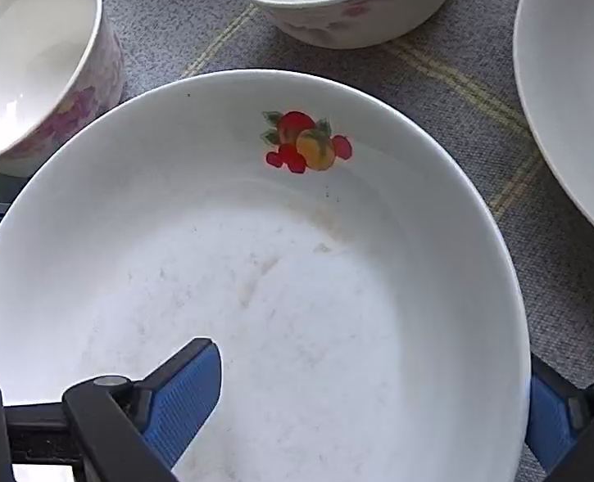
Question: Say the depth of the spot at pixel (x=38, y=342). Give it in centimetres. Number only.
Answer: 17.2

Question: Which is farther from the spot the photo was taken from, the spot at pixel (x=484, y=470) or the spot at pixel (x=399, y=193)?
Answer: spot at pixel (x=399, y=193)

Question: Depth estimate for the spot at pixel (x=70, y=325), please. Give it in centimetres. Number only.
Answer: 17.6

Question: How far does the camera sit from the spot at pixel (x=352, y=128)? Give it in centimetres. Number only.
Answer: 15.0

Question: Relative to the camera, is the spot at pixel (x=325, y=86) nearer than the spot at pixel (x=246, y=61)?
Answer: yes

